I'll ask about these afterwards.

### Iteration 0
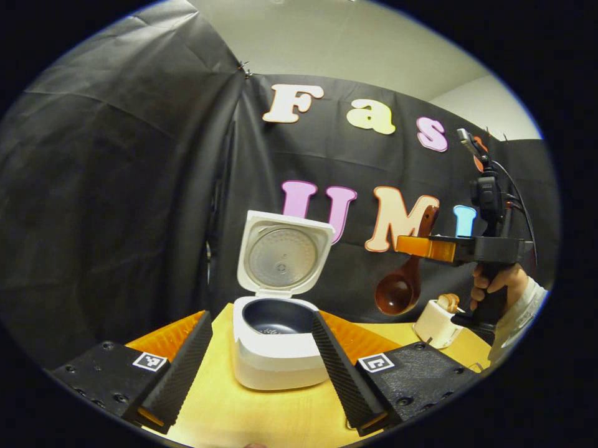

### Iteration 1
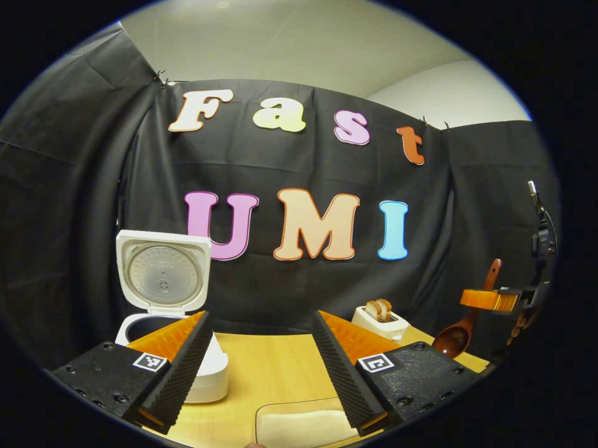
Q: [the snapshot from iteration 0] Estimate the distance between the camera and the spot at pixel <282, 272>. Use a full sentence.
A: The distance between the lens and the spot at pixel <282, 272> is 54 cm.
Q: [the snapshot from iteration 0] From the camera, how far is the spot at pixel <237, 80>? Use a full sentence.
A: Judging by eye, the spot at pixel <237, 80> is 76 cm from the camera.
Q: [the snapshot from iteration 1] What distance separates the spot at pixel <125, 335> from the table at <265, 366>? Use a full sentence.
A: Measured in 3D, the distance from the spot at pixel <125, 335> to the table at <265, 366> is 39 cm.
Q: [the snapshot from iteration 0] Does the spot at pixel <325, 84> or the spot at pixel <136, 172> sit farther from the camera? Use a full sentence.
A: Of the two, the spot at pixel <325, 84> and the spot at pixel <136, 172>, the farther is the spot at pixel <325, 84>.
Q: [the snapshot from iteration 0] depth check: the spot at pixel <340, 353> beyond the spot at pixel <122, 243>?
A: nope
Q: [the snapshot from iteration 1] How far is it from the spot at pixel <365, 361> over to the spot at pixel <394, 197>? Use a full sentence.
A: The spot at pixel <394, 197> lies at a distance from the spot at pixel <365, 361> of about 86 cm.
